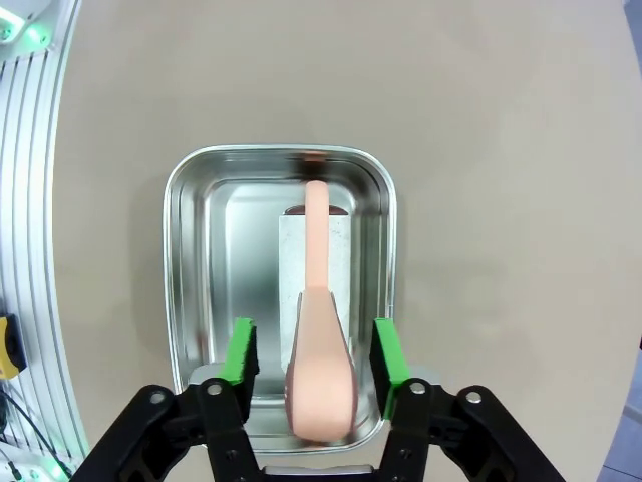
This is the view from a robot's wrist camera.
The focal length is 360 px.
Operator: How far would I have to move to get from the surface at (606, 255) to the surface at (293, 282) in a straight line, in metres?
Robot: 0.304 metres
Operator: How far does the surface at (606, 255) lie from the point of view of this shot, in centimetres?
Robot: Its depth is about 28.0 centimetres.
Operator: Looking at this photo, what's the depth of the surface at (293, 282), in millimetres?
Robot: The surface at (293, 282) sits about 213 millimetres away.
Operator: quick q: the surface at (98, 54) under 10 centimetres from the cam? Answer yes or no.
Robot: no
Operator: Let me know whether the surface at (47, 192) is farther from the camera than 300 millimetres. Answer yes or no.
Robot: yes
